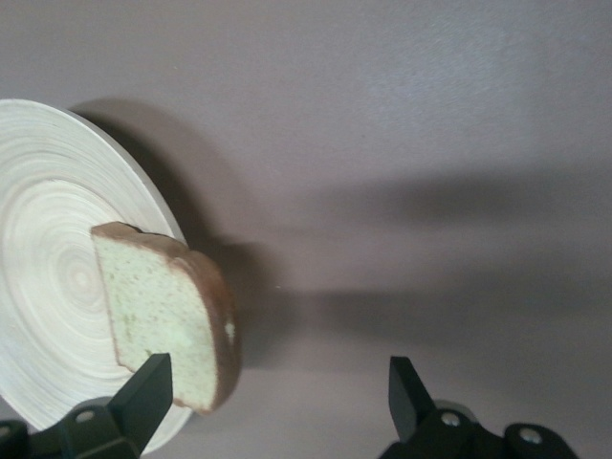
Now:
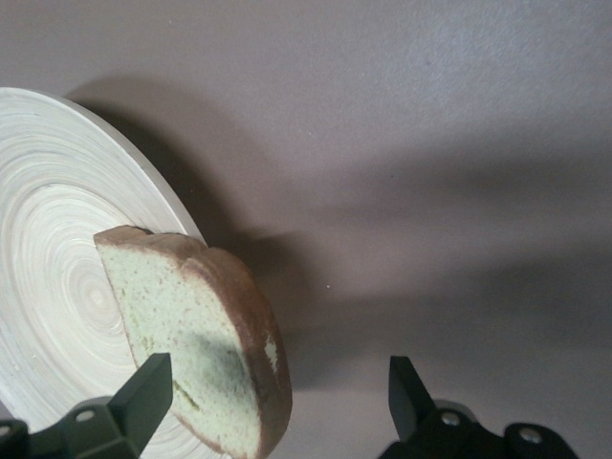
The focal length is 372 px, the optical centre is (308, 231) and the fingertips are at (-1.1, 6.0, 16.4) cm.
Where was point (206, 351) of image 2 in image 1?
[180, 326]
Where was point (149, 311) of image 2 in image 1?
[135, 293]
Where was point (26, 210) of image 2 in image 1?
[25, 198]
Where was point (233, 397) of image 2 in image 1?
[198, 361]
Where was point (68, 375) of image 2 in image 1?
[43, 344]
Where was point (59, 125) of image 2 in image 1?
[73, 137]
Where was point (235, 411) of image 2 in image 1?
[198, 372]
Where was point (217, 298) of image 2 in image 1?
[195, 288]
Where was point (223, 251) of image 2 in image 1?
[201, 254]
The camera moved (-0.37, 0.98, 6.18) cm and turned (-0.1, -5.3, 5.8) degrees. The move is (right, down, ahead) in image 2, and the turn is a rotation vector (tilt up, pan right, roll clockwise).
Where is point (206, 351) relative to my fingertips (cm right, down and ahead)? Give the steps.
Match in image 1: (180, 326)
Lens distortion: small
With the camera's turn undone = (180, 326) rotated by (0.1, 5.3, -5.8) degrees = (227, 333)
Disparity in x = 227 - 206 = 21 px
Pixels from centre = 227 - 308 = -81 px
Depth = (focal length * move right - pixels from centre * move ahead) / disparity = (372 * (-0.37) - (-81) * 6.18) / 21 = (-137.64 - (-500.58)) / 21 = 362.94 / 21 = 17.3 cm
Right of the camera = (x - centre x) * depth / focal length = (206 - 308) * 17.3 / 372 = -4.7 cm
Down from the camera = (y - centre y) * depth / focal length = (351 - 231) * 17.3 / 372 = 5.6 cm
Offset = (right, down, depth) - fingertips = (-4.7, 5.6, 17.3) - (-1.1, 6.0, 16.4) = (-3.6, -0.4, 0.9) cm
Would the fingertips close on that exact spot? maybe
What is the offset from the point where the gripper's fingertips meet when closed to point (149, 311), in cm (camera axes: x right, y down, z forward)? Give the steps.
Match in image 1: (135, 293)
Lens distortion: small
With the camera's turn undone = (135, 293) rotated by (0.1, 5.3, -5.8) degrees = (182, 305)
Disparity in x = 182 - 149 = 33 px
Pixels from centre = 182 - 308 = -126 px
Depth = (focal length * move right - pixels from centre * move ahead) / disparity = (372 * (-0.37) - (-126) * 6.18) / 33 = (-137.64 - (-778.68)) / 33 = 641.04 / 33 = 19.4 cm
Right of the camera = (x - centre x) * depth / focal length = (149 - 308) * 19.4 / 372 = -8.3 cm
Down from the camera = (y - centre y) * depth / focal length = (311 - 231) * 19.4 / 372 = 4.2 cm
Offset = (right, down, depth) - fingertips = (-8.3, 4.2, 19.4) - (-1.1, 6.0, 16.4) = (-7.2, -1.8, 3.0) cm
Would the fingertips close on that exact spot? no
